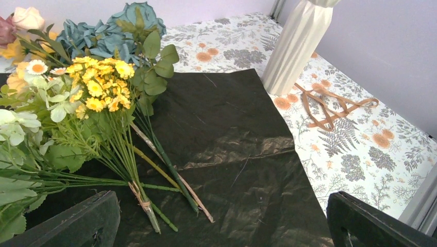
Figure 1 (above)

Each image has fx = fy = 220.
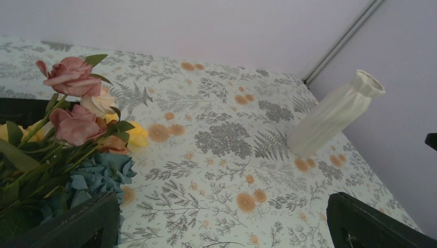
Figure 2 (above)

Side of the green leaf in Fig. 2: left.
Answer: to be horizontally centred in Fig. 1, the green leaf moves right.
